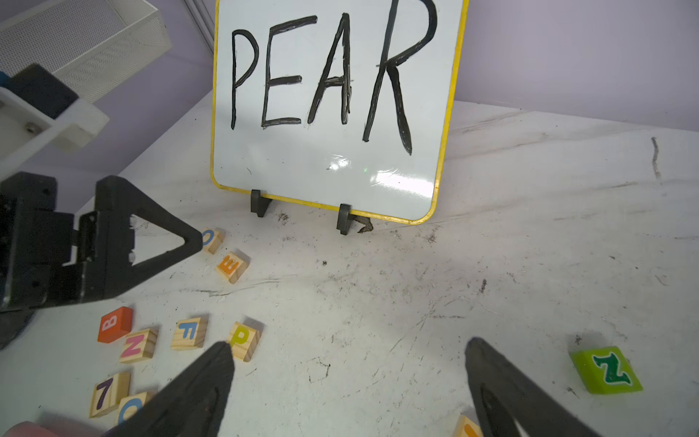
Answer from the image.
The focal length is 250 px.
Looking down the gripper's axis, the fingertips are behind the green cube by 6 cm.
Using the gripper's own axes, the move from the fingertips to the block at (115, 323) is 29 cm left, 16 cm down and 15 cm forward.
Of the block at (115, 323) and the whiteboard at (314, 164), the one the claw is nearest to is the whiteboard.
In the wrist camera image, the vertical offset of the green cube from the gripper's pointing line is 11 cm down.
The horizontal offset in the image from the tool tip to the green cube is 21 cm right.
